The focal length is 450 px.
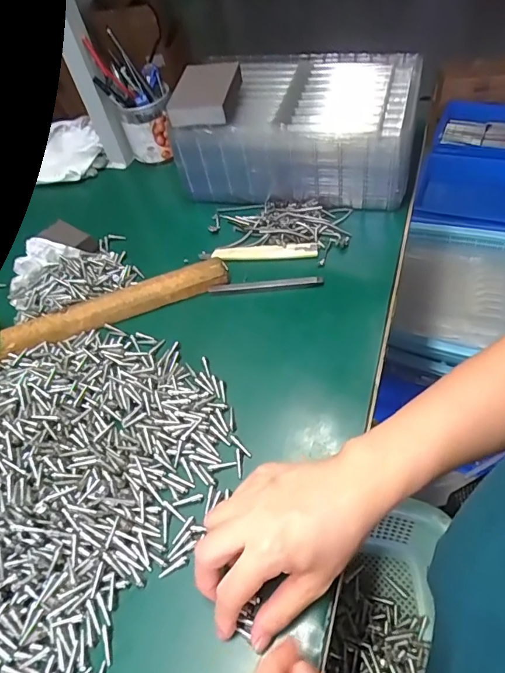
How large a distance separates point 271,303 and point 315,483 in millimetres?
226

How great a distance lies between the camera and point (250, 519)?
0.957 ft

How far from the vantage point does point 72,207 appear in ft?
2.294

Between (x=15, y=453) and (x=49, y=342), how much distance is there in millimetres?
140

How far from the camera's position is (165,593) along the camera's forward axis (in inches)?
12.80

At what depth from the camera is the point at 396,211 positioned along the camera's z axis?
0.533 meters

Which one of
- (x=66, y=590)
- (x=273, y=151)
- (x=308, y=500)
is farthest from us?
(x=273, y=151)

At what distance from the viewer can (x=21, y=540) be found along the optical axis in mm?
344

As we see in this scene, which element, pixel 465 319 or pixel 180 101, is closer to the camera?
pixel 180 101

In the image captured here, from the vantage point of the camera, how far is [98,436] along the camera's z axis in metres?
0.407

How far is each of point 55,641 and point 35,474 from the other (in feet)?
0.403

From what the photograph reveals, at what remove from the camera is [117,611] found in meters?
0.324

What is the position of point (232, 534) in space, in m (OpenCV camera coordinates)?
(-0.013, 0.129, 0.293)

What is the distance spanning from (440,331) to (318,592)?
22.80 inches

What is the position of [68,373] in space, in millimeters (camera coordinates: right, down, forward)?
(-180, 36, 442)

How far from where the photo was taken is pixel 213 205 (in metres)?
0.590

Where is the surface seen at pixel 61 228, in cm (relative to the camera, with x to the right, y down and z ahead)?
(-23.6, -13.3, 55.7)

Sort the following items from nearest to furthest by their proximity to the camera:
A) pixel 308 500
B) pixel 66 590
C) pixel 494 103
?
pixel 308 500
pixel 66 590
pixel 494 103

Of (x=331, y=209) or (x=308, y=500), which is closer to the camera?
(x=308, y=500)

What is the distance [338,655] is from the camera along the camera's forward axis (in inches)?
14.93

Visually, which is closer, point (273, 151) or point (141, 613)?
point (141, 613)

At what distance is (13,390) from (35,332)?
3.24 inches

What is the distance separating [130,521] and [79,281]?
27.8 centimetres
